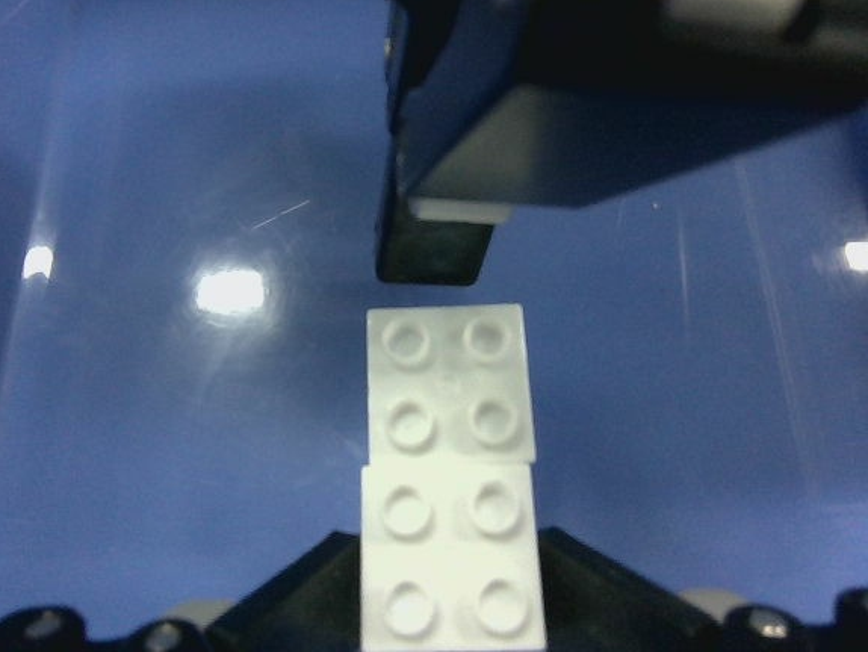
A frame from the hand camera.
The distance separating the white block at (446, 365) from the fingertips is 0.05 m.
